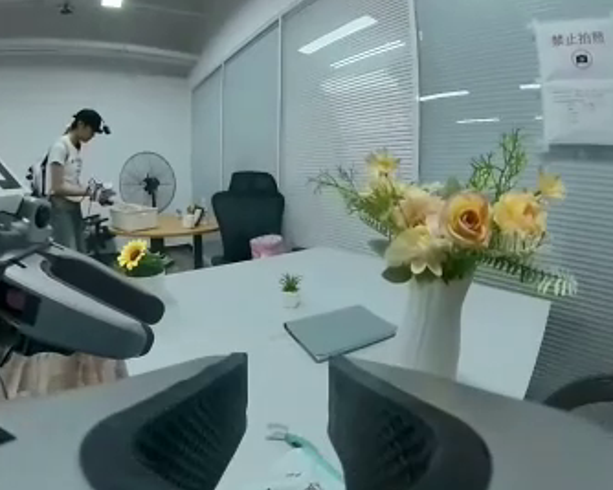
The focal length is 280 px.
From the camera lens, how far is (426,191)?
279 mm

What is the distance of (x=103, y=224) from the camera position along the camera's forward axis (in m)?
2.64

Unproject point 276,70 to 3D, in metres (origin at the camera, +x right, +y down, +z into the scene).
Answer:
(-0.217, -1.294, 1.814)

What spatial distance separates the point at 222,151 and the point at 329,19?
1.67 m

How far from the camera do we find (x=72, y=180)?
144.9 cm

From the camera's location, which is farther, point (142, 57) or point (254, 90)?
point (142, 57)

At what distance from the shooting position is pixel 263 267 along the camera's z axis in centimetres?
105.6

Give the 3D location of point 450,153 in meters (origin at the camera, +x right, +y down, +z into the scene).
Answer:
(0.607, -0.374, 1.050)

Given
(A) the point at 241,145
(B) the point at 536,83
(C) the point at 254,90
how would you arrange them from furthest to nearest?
1. (A) the point at 241,145
2. (C) the point at 254,90
3. (B) the point at 536,83

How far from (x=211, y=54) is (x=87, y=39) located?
1514mm

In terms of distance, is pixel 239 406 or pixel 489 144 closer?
pixel 239 406

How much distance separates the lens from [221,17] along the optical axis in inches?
91.75

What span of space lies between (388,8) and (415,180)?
0.90m

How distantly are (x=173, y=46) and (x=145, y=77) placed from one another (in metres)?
0.54

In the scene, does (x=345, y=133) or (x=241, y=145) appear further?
(x=241, y=145)

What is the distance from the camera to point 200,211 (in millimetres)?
1969

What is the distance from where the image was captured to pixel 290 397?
1.348ft

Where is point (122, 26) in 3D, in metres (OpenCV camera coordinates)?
(-2.163, -2.539, 2.279)

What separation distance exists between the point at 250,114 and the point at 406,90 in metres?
1.46

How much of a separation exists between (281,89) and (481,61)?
53.22 inches

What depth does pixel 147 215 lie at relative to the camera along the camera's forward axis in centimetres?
175.2

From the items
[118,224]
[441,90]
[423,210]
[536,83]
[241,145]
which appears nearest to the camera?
[423,210]

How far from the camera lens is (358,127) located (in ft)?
4.53
